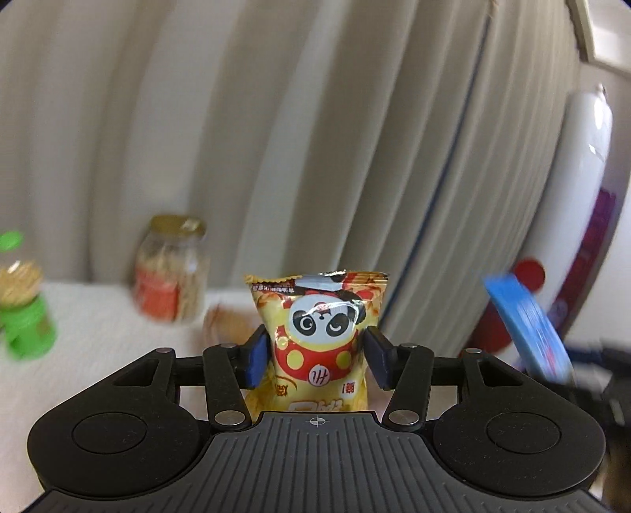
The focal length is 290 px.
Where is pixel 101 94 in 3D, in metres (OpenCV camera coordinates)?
(-0.322, -0.249, 0.296)

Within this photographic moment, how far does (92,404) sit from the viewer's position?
5.3cm

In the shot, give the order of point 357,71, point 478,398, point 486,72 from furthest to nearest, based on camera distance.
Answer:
1. point 486,72
2. point 357,71
3. point 478,398

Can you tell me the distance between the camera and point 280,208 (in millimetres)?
559

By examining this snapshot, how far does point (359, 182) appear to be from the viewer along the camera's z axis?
21.10 inches

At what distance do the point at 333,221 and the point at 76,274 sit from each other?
50.1cm

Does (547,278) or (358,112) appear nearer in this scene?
(358,112)

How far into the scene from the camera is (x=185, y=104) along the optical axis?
37.7 centimetres

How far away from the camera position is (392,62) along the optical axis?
45.1cm

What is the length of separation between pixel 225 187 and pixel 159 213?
0.121 metres

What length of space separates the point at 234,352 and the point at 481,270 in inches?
47.57

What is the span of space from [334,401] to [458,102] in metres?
0.722

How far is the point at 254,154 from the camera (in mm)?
469

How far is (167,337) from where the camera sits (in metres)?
0.384

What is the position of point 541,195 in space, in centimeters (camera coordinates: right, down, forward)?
(120.3, -36.0, 125.1)

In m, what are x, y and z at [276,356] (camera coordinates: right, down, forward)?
(-0.019, 0.041, 0.123)

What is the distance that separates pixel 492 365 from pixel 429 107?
61.4 centimetres

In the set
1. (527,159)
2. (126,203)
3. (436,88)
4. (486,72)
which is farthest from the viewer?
(527,159)

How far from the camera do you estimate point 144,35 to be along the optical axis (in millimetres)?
273

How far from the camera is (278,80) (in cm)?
42.5

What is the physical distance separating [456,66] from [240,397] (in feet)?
2.530

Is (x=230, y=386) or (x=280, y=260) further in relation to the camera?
(x=280, y=260)

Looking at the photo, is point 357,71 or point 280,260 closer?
point 357,71
